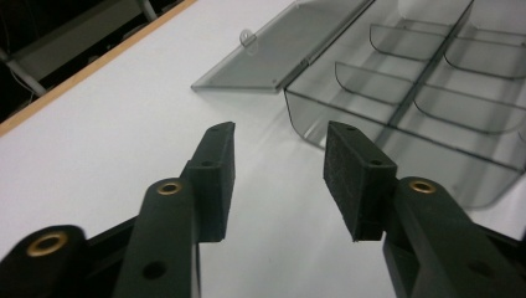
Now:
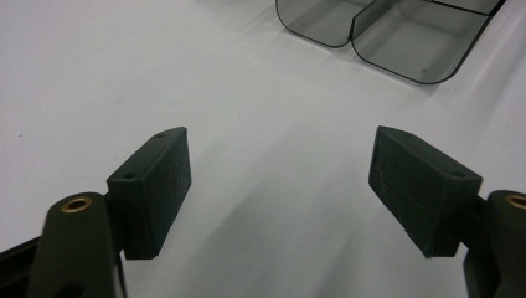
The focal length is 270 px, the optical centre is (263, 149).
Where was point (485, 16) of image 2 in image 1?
[516, 172]
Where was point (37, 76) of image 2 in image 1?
[72, 211]
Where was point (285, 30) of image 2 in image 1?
[301, 139]
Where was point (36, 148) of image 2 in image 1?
out of view
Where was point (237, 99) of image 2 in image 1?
[264, 234]
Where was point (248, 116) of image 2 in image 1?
[278, 256]
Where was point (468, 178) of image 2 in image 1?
on the gripper
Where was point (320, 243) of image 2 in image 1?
out of view
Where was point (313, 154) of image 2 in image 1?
out of view
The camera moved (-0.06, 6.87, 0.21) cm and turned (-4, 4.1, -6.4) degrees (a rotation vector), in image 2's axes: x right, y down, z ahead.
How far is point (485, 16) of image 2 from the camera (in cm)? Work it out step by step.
Match in image 1: (516, 172)
Lens distortion: small
Corrected for the turn = (516, 172) rotated by (4, -4.1, 6.4) degrees = (478, 177)
Disparity in y = 177 - 16 = 161 px
Pixels from centre = 177 - 149 = 28 px
Depth = (focal length * move down - pixels from centre * move ahead) / disparity = (270 * 6.87 - 28 * 0.21) / 161 = (1854.9 - 5.88) / 161 = 1849.02 / 161 = 11.5 cm
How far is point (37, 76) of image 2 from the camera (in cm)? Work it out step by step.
Match in image 1: (72, 211)
Lens distortion: small
Corrected for the turn = (72, 211) rotated by (4, -4.1, 6.4) degrees = (39, 171)
Disparity in y = 171 - 76 = 95 px
Pixels from centre = 171 - 149 = 22 px
Depth = (focal length * move down - pixels from centre * move ahead) / disparity = (270 * 6.87 - 22 * 0.21) / 95 = (1854.9 - 4.62) / 95 = 1850.28 / 95 = 19.5 cm
